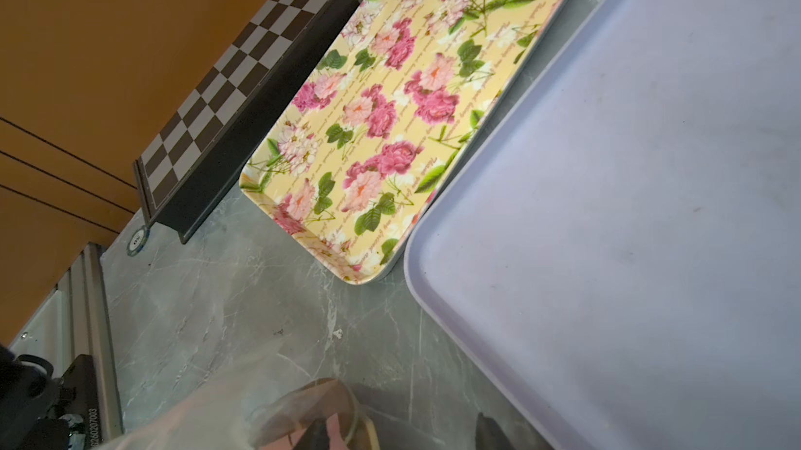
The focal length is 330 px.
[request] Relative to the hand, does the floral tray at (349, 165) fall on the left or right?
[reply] left
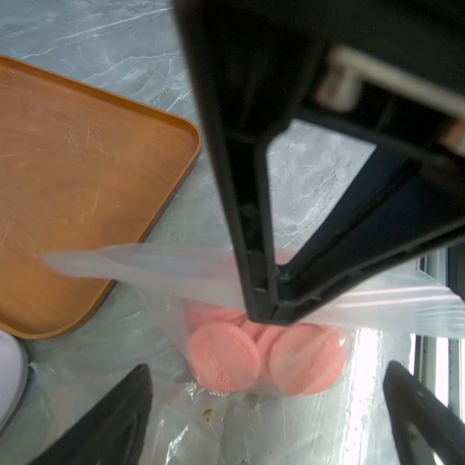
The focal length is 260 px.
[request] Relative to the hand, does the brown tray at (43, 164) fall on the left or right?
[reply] left
